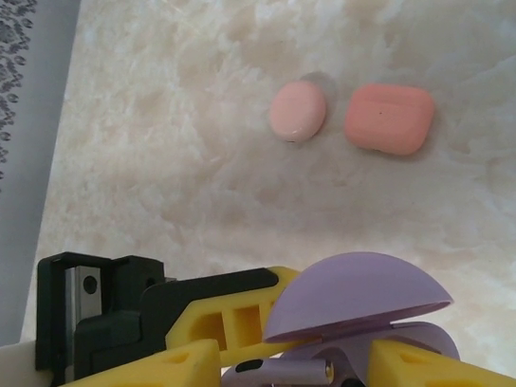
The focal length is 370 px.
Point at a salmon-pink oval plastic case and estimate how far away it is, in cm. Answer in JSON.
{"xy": [298, 110], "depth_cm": 29.0}
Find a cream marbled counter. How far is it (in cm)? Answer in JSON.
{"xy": [178, 175], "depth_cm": 38.8}
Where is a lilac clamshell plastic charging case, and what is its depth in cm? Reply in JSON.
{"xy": [363, 293], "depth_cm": 8.4}
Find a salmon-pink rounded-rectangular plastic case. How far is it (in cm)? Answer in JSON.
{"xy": [390, 119], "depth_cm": 24.6}
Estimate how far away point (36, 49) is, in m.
0.58
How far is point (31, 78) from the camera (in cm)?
58.3
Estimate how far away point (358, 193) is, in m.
0.27
